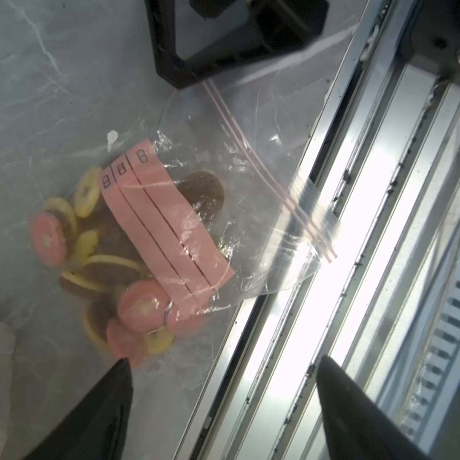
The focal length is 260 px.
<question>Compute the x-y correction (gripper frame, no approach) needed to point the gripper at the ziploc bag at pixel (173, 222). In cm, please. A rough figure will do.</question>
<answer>3 cm left; 3 cm up.</answer>
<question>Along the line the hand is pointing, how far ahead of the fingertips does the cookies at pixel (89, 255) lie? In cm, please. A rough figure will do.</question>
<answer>About 6 cm.</answer>
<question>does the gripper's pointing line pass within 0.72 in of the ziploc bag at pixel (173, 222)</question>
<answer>Nope.</answer>
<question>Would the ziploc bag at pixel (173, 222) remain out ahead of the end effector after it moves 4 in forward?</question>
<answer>Nope.</answer>
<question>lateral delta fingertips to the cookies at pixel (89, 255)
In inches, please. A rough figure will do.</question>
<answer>3 in left.</answer>
